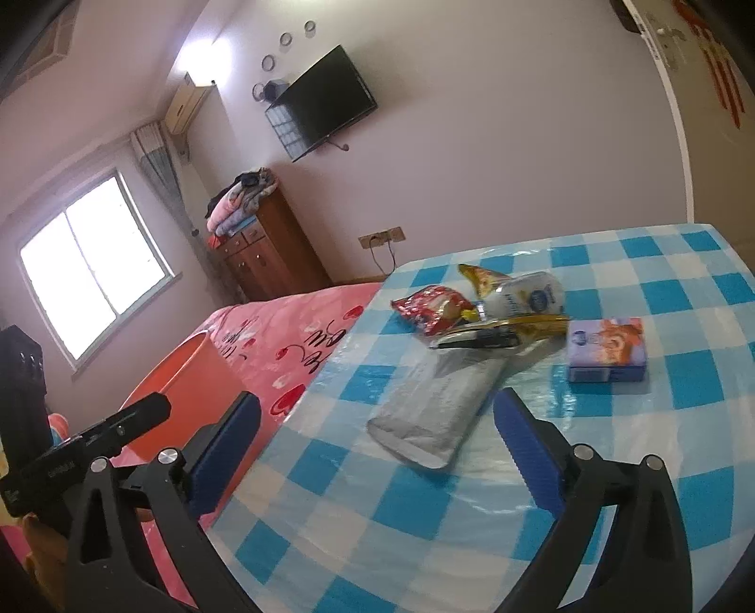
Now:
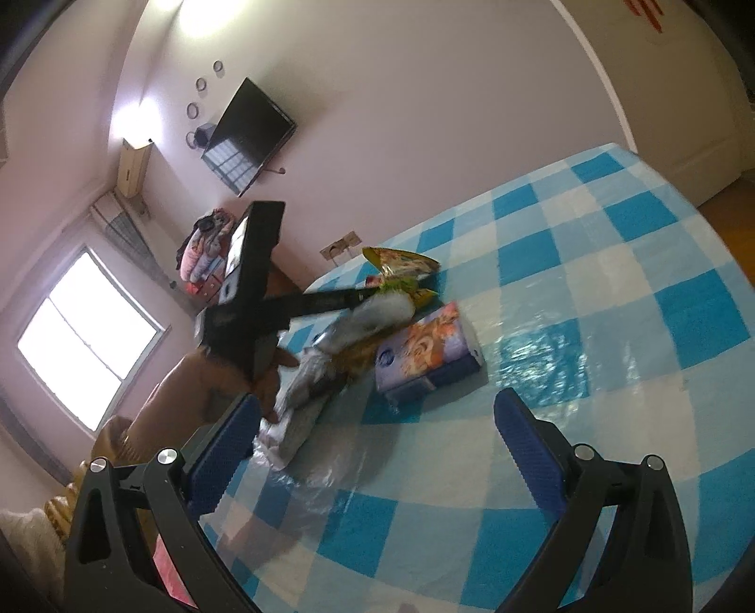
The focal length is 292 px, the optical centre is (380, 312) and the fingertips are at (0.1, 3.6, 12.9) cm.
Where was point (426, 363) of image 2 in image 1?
[615, 358]
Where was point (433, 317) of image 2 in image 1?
[624, 322]
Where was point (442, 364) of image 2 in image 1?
[626, 365]
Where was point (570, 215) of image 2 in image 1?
[690, 274]
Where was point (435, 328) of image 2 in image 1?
[626, 333]
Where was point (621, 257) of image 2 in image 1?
[728, 314]
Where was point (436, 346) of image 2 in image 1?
[626, 348]
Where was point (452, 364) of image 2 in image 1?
[633, 368]
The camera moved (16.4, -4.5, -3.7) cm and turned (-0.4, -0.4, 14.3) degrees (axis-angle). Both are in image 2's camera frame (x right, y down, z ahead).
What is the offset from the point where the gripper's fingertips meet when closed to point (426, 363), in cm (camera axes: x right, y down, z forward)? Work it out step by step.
In image 1: (615, 358)
Lens distortion: too large to triangulate
Depth ≈ 19.5 cm
Right of the camera ≈ 3.2 cm
Down from the camera ≈ 3.5 cm
From the fingertips = (right, down, depth) − fingertips = (3.2, 3.5, 19.5) − (0.1, 3.6, 12.9) = (3.1, -0.1, 6.6) cm
Between the fingers? no
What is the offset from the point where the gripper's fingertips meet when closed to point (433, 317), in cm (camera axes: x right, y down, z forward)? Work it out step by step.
In image 1: (624, 322)
Lens distortion: too large to triangulate
Depth ≈ 21.8 cm
Right of the camera = (x − centre x) × depth / focal length = (433 − 380) × 21.8 / 292 = 4.0 cm
Down from the camera = (y − centre y) × depth / focal length = (317 − 312) × 21.8 / 292 = 0.4 cm
From the fingertips = (right, down, depth) − fingertips = (4.0, 0.4, 21.8) − (0.1, 3.6, 12.9) = (3.9, -3.2, 8.9) cm
Between the fingers? no
